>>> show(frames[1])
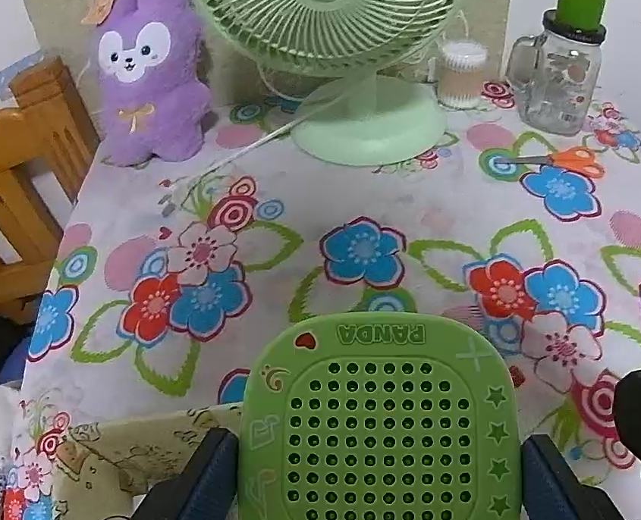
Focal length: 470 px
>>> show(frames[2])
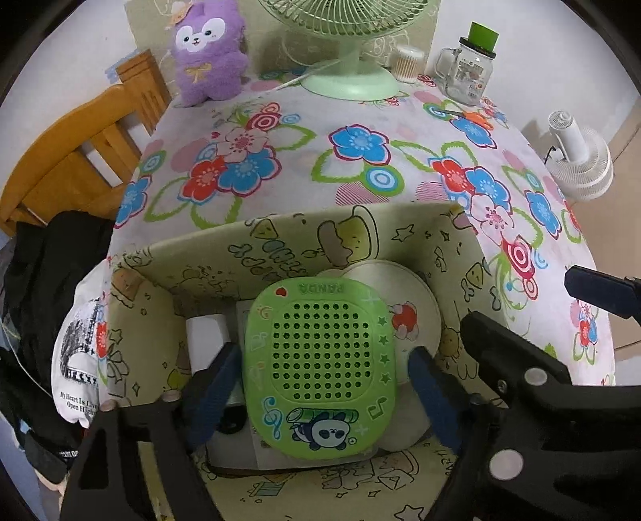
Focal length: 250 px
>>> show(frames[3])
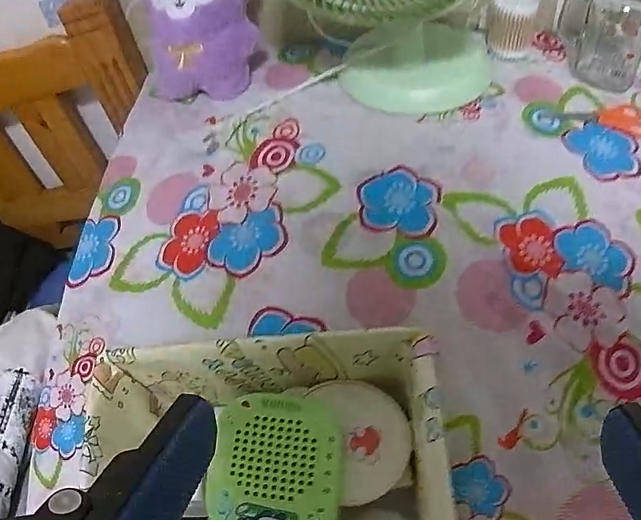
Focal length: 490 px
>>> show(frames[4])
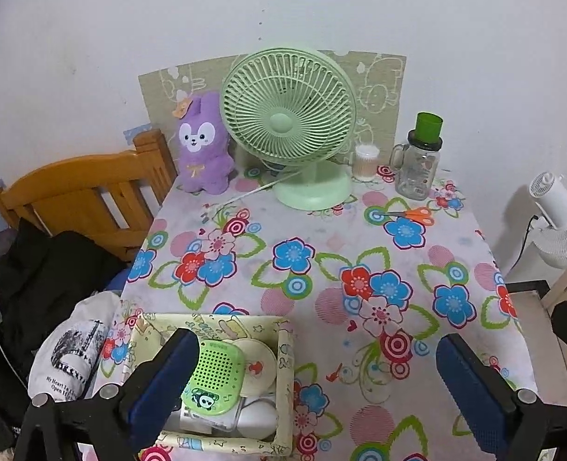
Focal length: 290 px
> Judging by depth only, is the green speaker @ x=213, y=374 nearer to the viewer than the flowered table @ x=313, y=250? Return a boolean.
true
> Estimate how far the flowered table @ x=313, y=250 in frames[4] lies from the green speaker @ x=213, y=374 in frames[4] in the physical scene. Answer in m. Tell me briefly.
Best guess: 0.278 m.
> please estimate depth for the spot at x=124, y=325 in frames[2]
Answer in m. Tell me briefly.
Around 0.097 m.
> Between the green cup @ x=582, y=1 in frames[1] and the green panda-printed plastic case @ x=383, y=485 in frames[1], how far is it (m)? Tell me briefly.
Best guess: 0.484 m.
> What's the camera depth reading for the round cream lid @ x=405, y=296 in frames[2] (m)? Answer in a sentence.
It's about 0.136 m away.
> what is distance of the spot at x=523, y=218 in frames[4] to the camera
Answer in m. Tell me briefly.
0.743 m, roughly.
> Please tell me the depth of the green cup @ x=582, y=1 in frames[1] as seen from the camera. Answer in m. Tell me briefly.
0.367 m or so.
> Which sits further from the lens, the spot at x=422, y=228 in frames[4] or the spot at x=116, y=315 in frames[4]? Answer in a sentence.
My answer is the spot at x=422, y=228 in frames[4].
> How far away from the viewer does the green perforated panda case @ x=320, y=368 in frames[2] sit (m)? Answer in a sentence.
That's 0.108 m.
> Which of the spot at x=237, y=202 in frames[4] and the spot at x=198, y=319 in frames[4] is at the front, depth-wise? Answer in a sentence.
The spot at x=198, y=319 in frames[4] is nearer.
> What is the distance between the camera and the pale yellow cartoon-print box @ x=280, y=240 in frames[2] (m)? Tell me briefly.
Roughly 0.115 m.
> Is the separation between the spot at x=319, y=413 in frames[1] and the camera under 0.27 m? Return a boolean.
true
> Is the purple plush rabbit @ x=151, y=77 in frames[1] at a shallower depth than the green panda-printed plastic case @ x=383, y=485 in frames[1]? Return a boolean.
false
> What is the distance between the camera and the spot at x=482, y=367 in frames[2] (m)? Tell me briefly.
Around 0.065 m.
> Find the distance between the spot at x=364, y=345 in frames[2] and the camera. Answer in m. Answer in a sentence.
I'd say 0.115 m.
